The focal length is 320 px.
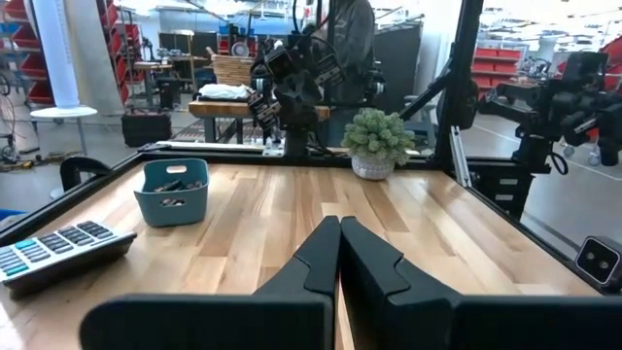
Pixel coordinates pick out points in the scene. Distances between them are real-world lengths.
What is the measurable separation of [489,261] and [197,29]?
539.8 centimetres

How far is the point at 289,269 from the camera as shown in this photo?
68 mm

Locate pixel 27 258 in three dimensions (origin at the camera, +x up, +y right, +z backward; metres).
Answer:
(-0.091, -0.322, -0.352)

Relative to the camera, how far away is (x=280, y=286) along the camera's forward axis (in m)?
0.06

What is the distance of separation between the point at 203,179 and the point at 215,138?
137.3cm

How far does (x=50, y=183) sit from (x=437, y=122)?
11.059ft

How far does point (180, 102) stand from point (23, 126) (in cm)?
198.6

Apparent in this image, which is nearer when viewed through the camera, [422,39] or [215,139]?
[215,139]

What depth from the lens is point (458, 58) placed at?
693mm

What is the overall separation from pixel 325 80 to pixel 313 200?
0.23 metres

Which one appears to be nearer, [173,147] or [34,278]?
[34,278]

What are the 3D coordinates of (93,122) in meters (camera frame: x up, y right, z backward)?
(0.787, -3.099, -4.407)

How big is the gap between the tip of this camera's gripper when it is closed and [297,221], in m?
0.41

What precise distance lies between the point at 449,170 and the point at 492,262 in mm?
381

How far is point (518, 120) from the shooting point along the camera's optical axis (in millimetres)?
804

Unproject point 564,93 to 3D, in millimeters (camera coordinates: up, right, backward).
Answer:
(196, 587, -727)

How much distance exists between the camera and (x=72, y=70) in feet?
7.96

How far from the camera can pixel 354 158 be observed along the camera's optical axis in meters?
0.68

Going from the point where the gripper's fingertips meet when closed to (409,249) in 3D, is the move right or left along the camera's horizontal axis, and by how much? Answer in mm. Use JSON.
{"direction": "right", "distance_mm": 128}

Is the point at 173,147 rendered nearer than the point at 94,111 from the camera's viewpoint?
Yes

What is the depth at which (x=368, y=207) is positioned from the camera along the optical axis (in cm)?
57.1

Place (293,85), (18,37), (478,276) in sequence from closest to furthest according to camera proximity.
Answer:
(478,276) < (293,85) < (18,37)

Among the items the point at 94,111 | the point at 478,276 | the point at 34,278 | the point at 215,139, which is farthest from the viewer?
the point at 94,111

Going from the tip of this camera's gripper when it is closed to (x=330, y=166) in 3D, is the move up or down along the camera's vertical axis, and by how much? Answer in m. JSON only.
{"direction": "up", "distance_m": 0.046}

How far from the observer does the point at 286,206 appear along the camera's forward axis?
560 mm

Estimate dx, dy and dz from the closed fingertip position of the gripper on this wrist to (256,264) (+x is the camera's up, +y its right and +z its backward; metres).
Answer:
(-0.092, -0.082, -0.290)

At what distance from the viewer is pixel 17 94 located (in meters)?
4.27
